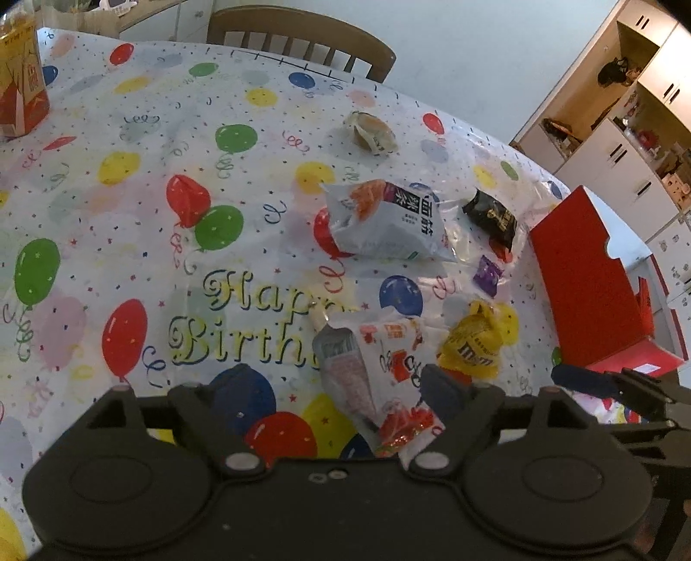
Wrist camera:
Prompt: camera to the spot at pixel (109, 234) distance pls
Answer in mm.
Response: 185 mm

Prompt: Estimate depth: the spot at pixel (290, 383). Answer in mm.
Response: 189 mm

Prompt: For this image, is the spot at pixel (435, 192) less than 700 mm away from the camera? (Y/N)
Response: Y

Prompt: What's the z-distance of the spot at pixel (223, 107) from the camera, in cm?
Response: 29.8 cm

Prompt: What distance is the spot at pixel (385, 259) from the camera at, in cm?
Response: 26.2 cm

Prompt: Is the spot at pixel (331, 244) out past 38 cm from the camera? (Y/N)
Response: N

